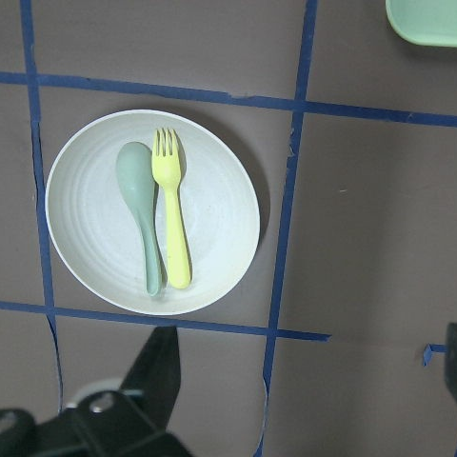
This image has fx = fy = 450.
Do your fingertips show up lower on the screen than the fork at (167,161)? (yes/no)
Yes.
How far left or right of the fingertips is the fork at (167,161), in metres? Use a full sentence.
The side-to-side move that centers the gripper on the fork at (167,161) is 0.118 m left.
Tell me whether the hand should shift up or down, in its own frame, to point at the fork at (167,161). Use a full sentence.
In the tool frame, pointing straight at the fork at (167,161) requires the gripper to move up.
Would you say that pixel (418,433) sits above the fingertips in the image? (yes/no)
No.
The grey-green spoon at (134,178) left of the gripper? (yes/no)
Yes
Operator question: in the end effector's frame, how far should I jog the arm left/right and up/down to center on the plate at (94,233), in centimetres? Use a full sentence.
Aligning the claw with the plate at (94,233) in gripper coordinates takes 19.9 cm left and 2.6 cm down.
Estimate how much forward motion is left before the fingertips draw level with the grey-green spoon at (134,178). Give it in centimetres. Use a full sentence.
In the gripper's forward direction, the gap from the tips to the grey-green spoon at (134,178) measures 25.5 cm.
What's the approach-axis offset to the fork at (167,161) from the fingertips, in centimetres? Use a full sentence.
In the gripper's forward direction, the gap from the tips to the fork at (167,161) measures 25.5 cm.
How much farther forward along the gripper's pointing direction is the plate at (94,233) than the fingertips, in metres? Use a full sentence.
In the gripper's forward direction, the gap from the tips to the plate at (94,233) measures 0.274 m.
